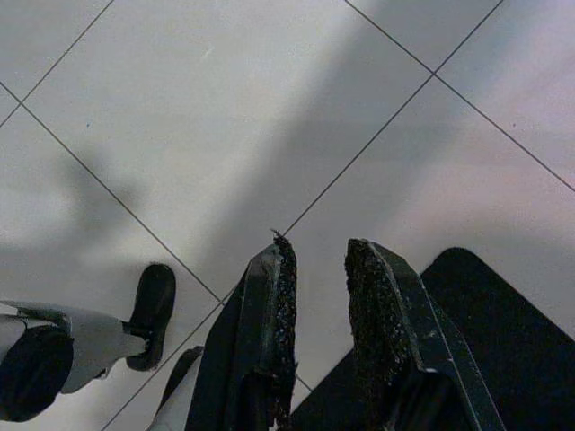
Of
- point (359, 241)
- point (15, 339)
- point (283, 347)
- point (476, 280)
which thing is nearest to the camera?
point (283, 347)

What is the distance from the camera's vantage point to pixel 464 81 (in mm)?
660

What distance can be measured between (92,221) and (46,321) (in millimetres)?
395

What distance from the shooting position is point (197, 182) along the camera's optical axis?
2.388ft

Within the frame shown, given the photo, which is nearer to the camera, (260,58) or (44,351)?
(44,351)

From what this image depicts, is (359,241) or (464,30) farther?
(464,30)

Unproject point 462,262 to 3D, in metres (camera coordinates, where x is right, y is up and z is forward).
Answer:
(0.312, -0.090, 0.648)

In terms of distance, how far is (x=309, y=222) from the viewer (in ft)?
2.32

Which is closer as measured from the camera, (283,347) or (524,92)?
(283,347)

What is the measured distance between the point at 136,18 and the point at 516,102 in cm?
74.7

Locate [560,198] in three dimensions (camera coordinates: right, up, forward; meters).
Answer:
(0.488, 0.024, 0.648)

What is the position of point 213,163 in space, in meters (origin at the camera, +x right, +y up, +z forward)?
(-0.146, 0.097, 0.728)

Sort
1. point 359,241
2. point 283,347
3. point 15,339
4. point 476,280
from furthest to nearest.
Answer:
point 476,280 > point 15,339 > point 359,241 > point 283,347

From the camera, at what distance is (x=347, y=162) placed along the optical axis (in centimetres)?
70.1

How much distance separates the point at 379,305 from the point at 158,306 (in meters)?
0.67

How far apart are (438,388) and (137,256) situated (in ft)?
2.43

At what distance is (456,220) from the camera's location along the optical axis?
66.7 cm

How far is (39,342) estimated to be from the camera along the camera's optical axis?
35.6 centimetres

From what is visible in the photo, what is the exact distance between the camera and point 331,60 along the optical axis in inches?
27.29

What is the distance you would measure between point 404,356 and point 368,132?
0.66m

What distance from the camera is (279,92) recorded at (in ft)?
2.29

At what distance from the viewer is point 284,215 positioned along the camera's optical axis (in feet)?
2.36

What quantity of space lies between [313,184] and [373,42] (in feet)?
0.96
